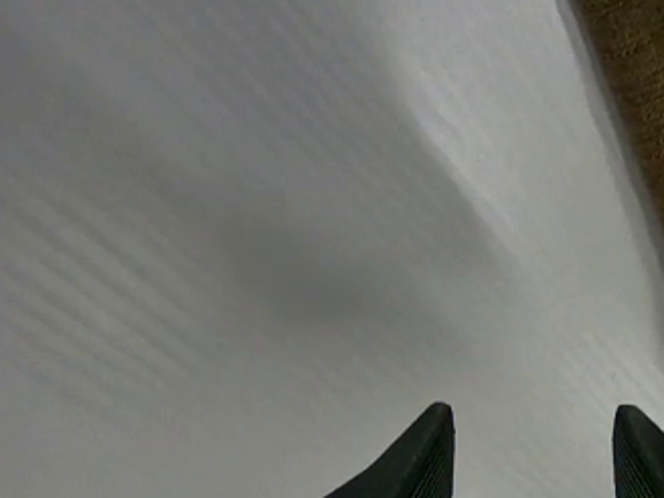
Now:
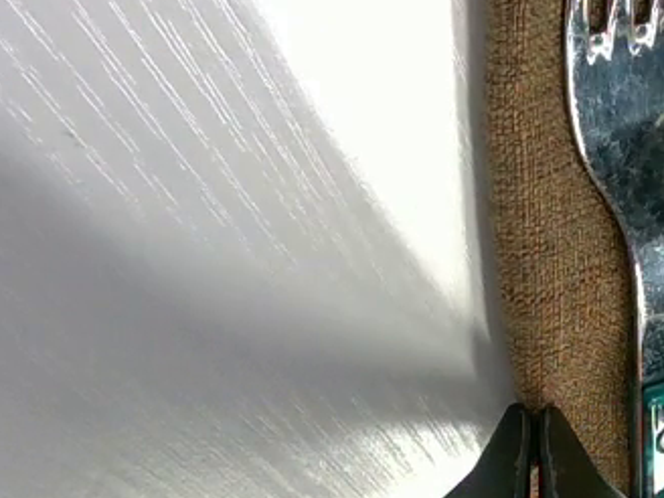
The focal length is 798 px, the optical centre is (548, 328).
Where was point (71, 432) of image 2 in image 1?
[351, 149]
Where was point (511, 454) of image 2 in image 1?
on the gripper
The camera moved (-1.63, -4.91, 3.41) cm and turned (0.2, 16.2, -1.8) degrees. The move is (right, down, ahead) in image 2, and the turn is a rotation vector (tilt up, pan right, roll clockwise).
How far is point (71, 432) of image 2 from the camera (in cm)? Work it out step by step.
In image 1: (351, 149)
Lens distortion: small
Without the rotation = (351, 149) rotated by (-0.2, -16.2, 1.8) degrees = (93, 120)
Disparity in y = 120 - 432 = -312 px
Pixels from centre = 120 - 328 = -208 px
Depth = (focal length × move down - pixels from centre × move ahead) / disparity = (798 × (-4.91) - (-208) × 3.41) / (-312) = (-3918.18 - (-709.28)) / (-312) = -3208.9 / (-312) = 10.3 cm
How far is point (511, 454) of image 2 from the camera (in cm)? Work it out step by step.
In image 1: it moves with the camera, so can't triangulate
Depth ≈ 11.6 cm
